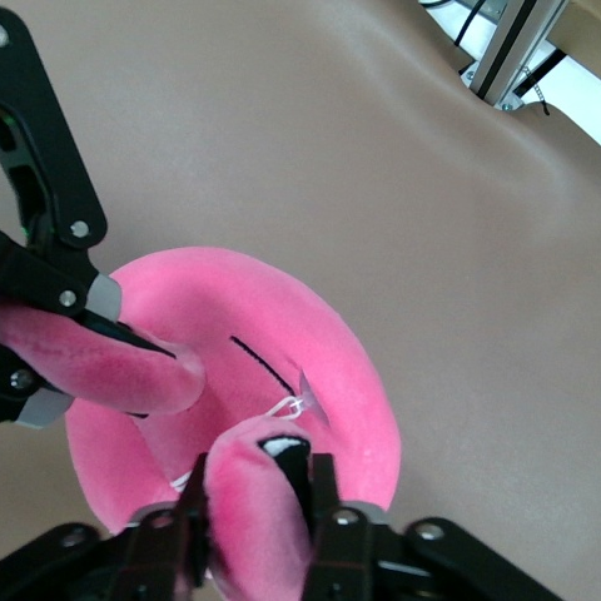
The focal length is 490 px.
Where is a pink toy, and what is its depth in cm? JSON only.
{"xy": [267, 366], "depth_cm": 18.6}
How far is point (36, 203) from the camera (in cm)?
14.0
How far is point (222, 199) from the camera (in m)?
0.603
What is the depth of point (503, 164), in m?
0.579
